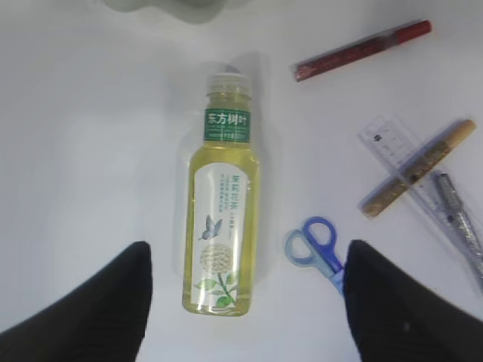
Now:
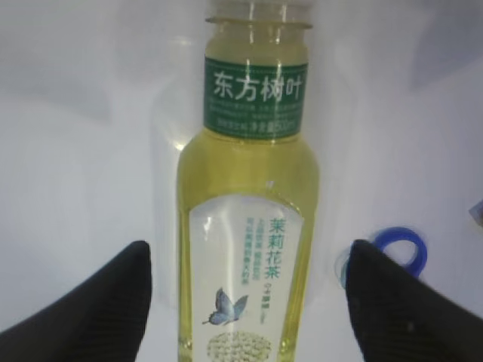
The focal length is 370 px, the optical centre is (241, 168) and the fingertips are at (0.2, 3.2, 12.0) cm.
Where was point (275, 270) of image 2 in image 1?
[235, 204]
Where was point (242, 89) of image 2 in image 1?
[219, 119]
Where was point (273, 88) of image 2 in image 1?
[233, 118]
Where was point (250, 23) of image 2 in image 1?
[223, 92]
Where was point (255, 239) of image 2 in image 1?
[225, 185]
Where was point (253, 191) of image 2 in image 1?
[224, 162]
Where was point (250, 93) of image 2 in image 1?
[223, 120]
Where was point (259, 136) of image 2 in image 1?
[228, 139]
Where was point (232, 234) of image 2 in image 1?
[214, 183]
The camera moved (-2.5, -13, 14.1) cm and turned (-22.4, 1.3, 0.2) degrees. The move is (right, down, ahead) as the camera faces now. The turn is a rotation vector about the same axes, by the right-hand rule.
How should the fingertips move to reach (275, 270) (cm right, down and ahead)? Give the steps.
In image 1: (235, 204)
Lens distortion: small
Without the rotation = (235, 204) rotated by (22.4, -1.3, -0.2) degrees = (226, 56)
Parallax in y = 56 − 270 = -214 px
Pixels from centre = 56 − 168 = -112 px
Depth = (focal length × move down − pixels from centre × move ahead) / parallax = (370 × (-13) − (-112) × 14.1) / (-214) = (-4810 − (-1579.2)) / (-214) = -3230.8 / (-214) = 15.1 cm
Right of the camera = (x − centre x) × depth / focal length = (275 − 241) × 15.1 / 370 = 1.4 cm
Down from the camera = (y − centre y) × depth / focal length = (270 − 168) × 15.1 / 370 = 4.2 cm
From the fingertips = (right, down, depth) − fingertips = (1.4, 4.2, 15.1) − (0.2, 3.2, 12.0) = (1.2, 1.0, 3.1) cm
Would the fingertips close on that exact spot? no
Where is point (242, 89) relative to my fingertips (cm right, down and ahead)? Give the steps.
In image 1: (219, 119)
Lens distortion: small
Without the rotation = (219, 119) rotated by (22.4, -1.3, -0.2) degrees = (206, -45)
Parallax in y = -45 − 89 = -134 px
Pixels from centre = -45 − 168 = -213 px
Depth = (focal length × move down − pixels from centre × move ahead) / parallax = (370 × (-13) − (-213) × 14.1) / (-134) = (-4810 − (-3003.3)) / (-134) = -1806.7 / (-134) = 13.5 cm
Right of the camera = (x − centre x) × depth / focal length = (242 − 241) × 13.5 / 370 = 0.0 cm
Down from the camera = (y − centre y) × depth / focal length = (89 − 168) × 13.5 / 370 = -2.9 cm
From the fingertips = (right, down, depth) − fingertips = (0.0, -2.9, 13.5) − (0.2, 3.2, 12.0) = (-0.2, -6.1, 1.5) cm
Would the fingertips close on that exact spot? no
